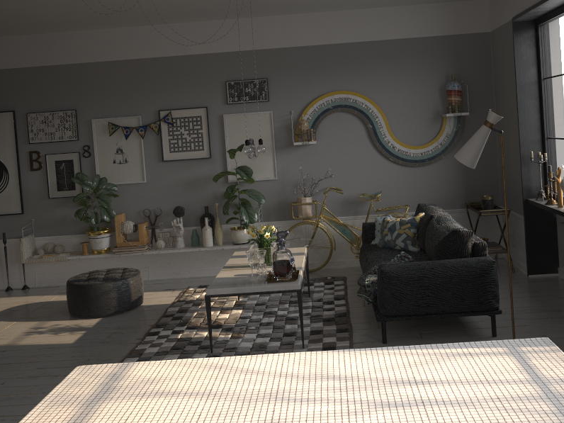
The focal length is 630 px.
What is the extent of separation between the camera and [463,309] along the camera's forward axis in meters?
4.68

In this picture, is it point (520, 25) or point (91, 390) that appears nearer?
point (91, 390)

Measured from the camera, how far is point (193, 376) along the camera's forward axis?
2.39 metres

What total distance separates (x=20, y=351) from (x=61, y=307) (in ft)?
4.24

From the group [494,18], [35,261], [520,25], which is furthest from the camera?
[35,261]

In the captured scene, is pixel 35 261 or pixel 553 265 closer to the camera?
pixel 553 265

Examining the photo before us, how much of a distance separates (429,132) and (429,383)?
5400 millimetres

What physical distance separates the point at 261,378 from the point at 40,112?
6111 mm

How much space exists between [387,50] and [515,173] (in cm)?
200

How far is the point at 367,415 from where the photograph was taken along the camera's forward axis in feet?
6.42

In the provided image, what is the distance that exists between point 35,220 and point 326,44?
13.3 ft

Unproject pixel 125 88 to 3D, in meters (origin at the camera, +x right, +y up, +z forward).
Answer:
(-1.84, 1.46, 7.38)

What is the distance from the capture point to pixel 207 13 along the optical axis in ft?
22.1

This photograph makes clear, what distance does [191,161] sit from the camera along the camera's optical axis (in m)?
7.44

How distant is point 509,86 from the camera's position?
6452 mm

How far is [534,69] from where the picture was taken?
606 cm

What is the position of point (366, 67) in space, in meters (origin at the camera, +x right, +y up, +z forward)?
(0.98, 1.67, 7.14)

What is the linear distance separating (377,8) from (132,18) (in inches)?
108

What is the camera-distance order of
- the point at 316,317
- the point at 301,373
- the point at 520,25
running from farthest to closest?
1. the point at 520,25
2. the point at 316,317
3. the point at 301,373

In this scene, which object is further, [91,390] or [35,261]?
[35,261]

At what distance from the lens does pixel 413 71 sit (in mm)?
7102

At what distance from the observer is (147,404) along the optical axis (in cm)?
219

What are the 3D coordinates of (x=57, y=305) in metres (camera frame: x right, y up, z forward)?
(-2.34, -0.97, 6.80)
